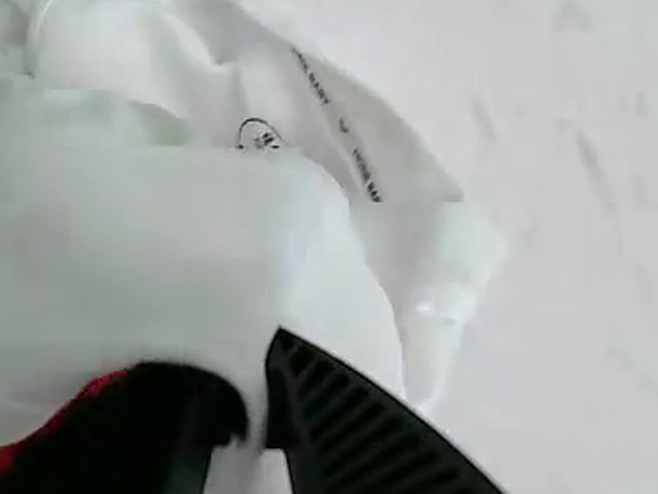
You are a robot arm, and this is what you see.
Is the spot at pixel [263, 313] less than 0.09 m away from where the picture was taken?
nope
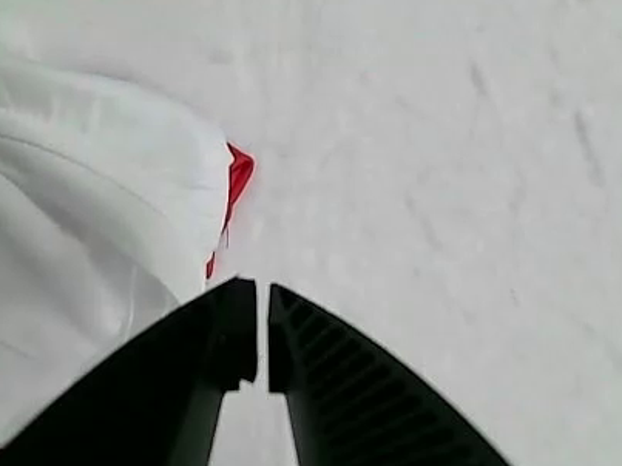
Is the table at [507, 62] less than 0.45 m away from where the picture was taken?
yep
